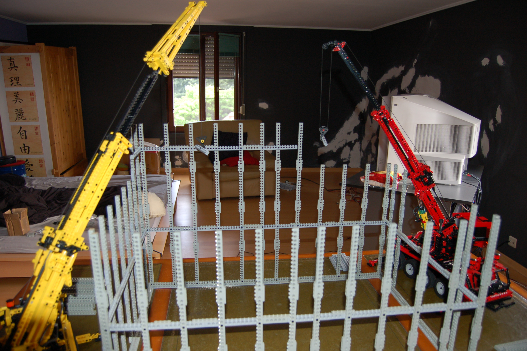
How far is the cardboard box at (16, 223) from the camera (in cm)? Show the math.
Opposite edges: (16, 208), (16, 235)
Real size ≈ 17.9 cm
Apparent size = 235 − 208 = 27 px
Focal length ≈ 400 px
Depth = focal length × real size ÷ apparent size = 400 × 17.9 ÷ 27 = 265.2 cm
